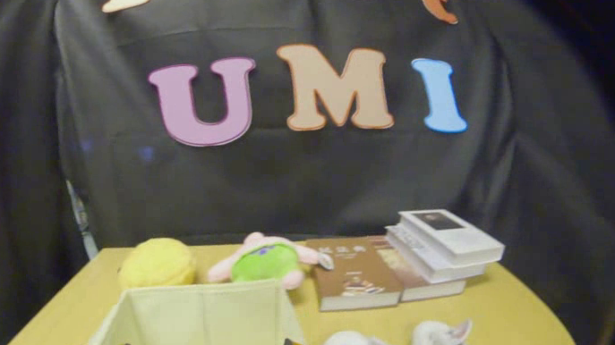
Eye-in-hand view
- In three-dimensional space, how far apart are the spot at pixel (x=303, y=248) and the spot at pixel (x=139, y=213) in cm?
- 58.8 centimetres
- From where this photo was taken, how far away is the spot at pixel (x=121, y=277) in cm?
- 45.6 centimetres
- Compare the depth of the spot at pixel (x=431, y=132) and the spot at pixel (x=303, y=248). Which is farther?
- the spot at pixel (x=431, y=132)
- Next: the spot at pixel (x=139, y=213) or the spot at pixel (x=431, y=100), which is closer to the camera?
- the spot at pixel (x=139, y=213)
- How far does the spot at pixel (x=309, y=110) lie from the point of view of this shot in cm?
- 91.2 centimetres
- How far is the spot at pixel (x=121, y=277) away from the spot at pixel (x=16, y=187) in cm?
- 46.5 centimetres
